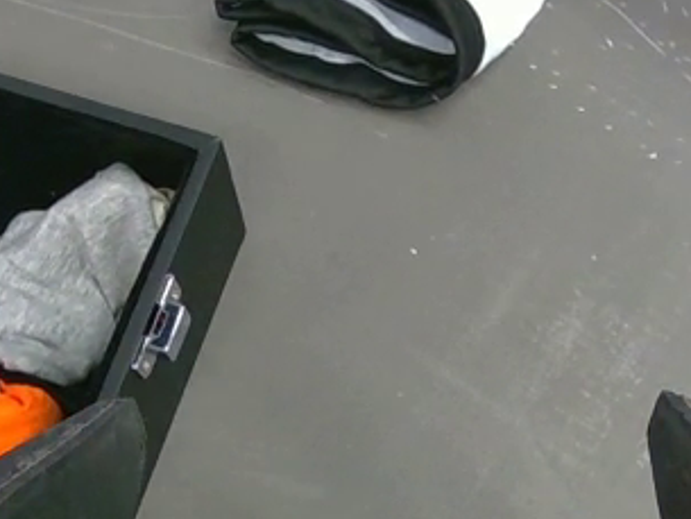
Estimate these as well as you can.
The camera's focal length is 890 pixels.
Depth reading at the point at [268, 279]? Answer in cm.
35.1 centimeters
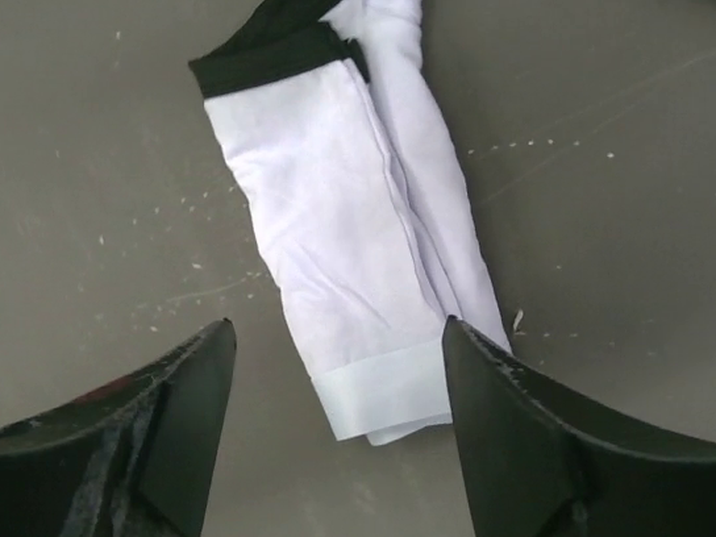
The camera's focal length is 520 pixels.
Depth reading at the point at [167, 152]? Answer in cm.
27.1 centimeters
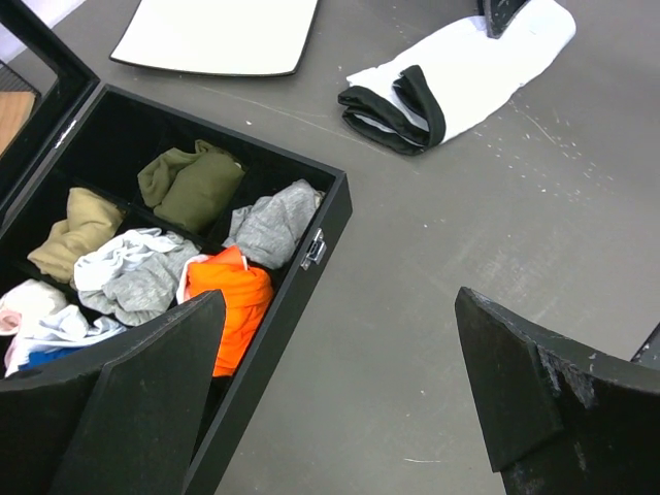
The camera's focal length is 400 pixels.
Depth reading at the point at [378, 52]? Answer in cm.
42.7 centimeters
